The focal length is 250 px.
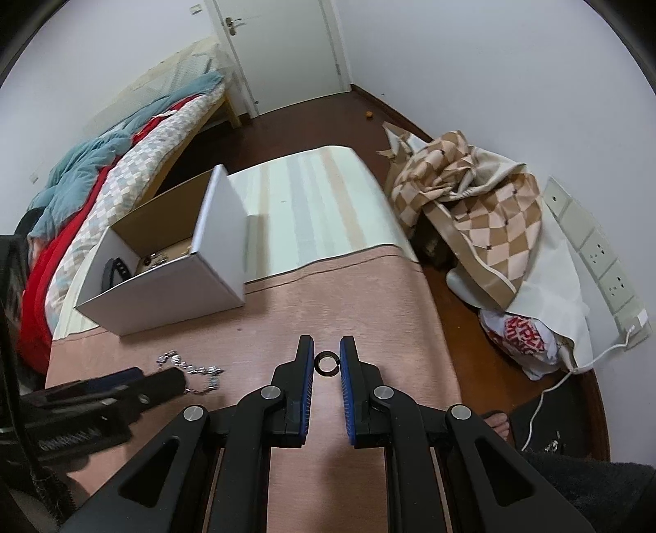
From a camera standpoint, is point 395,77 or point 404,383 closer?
point 404,383

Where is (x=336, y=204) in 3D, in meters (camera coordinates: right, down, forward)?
(0.010, -0.073, 0.242)

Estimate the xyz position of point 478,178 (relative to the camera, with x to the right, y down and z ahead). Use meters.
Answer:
(0.389, -0.257, 0.527)

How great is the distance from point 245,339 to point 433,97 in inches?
44.31

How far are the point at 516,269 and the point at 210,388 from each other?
543 millimetres

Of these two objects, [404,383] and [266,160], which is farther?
[266,160]

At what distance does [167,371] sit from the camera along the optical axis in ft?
0.414

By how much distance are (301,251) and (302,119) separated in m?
1.764

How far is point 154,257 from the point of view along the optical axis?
270mm

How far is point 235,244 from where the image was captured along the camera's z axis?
8.38 inches

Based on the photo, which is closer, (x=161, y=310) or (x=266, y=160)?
(x=161, y=310)

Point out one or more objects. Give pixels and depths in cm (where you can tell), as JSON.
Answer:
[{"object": "pink cloth", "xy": [369, 312], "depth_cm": 17.7}, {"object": "chain", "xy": [193, 367]}, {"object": "small dark ring", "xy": [327, 363]}, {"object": "striped cloth", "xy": [312, 205], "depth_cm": 25.1}, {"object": "box", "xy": [164, 295], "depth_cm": 17.2}]

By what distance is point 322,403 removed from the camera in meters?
0.148

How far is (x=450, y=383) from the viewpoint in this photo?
0.162 m

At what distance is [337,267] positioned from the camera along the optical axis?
0.204 m

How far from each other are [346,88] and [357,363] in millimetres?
2452

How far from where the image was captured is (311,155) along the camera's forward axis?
0.987 ft

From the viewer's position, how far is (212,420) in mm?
69
